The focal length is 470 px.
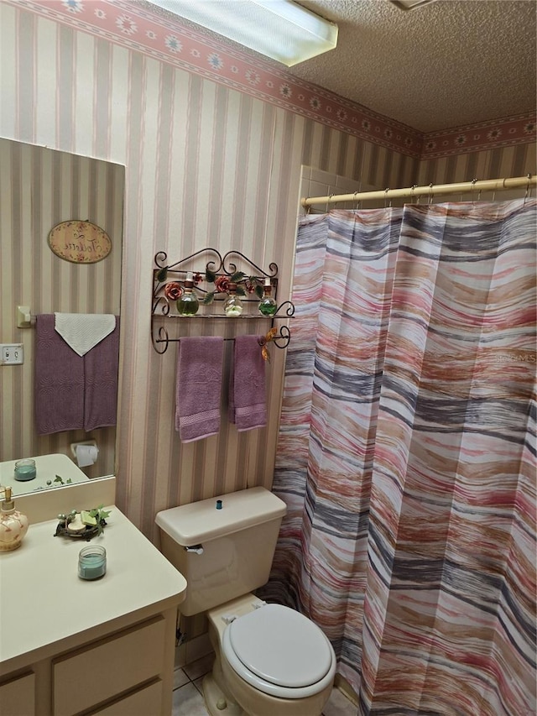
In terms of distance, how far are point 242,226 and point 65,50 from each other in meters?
0.80

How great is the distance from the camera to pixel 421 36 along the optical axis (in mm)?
1540

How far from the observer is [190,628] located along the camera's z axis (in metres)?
2.03

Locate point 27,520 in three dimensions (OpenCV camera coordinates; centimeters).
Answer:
(-73, 49, 141)

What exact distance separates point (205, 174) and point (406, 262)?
2.64 ft

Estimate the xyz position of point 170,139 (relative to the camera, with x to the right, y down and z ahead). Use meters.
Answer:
(-0.34, -0.76, 1.63)

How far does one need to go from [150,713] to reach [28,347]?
112 cm

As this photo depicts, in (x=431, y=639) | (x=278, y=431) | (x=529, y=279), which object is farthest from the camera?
(x=278, y=431)

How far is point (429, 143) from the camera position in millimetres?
2475

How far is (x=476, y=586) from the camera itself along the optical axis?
156 cm

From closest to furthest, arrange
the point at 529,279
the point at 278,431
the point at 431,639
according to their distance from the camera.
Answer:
the point at 529,279 → the point at 431,639 → the point at 278,431

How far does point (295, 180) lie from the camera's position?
6.57 ft

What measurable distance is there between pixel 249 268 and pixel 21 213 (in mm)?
853

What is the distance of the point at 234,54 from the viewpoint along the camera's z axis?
67.9 inches

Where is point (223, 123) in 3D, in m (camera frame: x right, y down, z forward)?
(-0.17, -0.88, 1.75)

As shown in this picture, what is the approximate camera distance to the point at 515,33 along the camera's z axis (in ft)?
4.90

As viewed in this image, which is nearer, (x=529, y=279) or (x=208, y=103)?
(x=529, y=279)

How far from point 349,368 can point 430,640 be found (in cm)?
102

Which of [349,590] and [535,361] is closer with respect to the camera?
[535,361]

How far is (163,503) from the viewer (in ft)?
6.09

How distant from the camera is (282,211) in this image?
1990 mm

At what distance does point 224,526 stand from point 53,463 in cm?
66

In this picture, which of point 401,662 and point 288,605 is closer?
point 401,662
